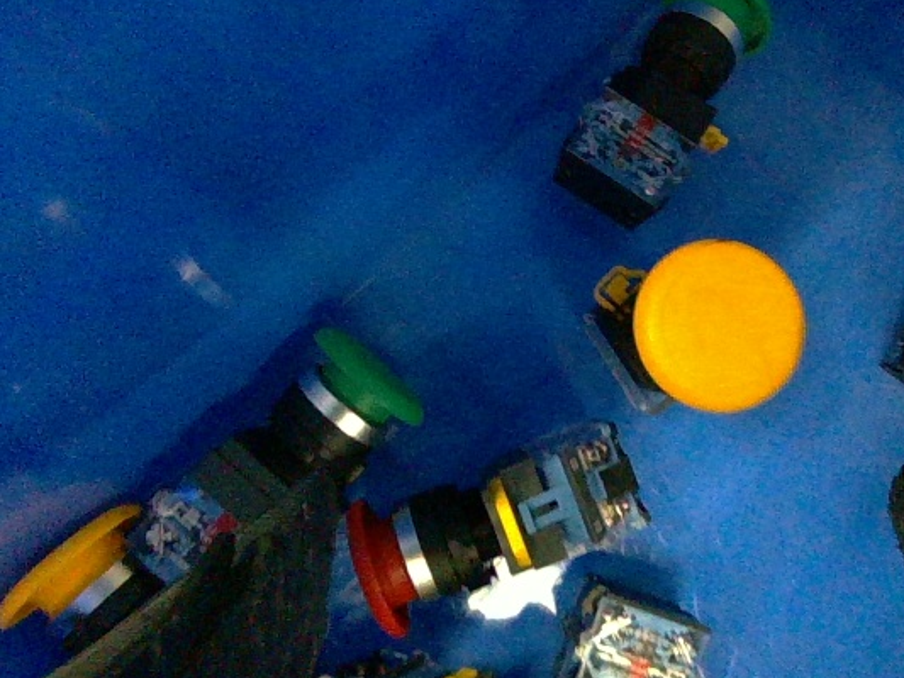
Turn the picture a full 360 degrees. Is the red button located at (441,546) now to the left or right of the yellow button located at (718,324)?
Left
Of right or left, which half of the picture lacks the yellow button located at (718,324)?
Left
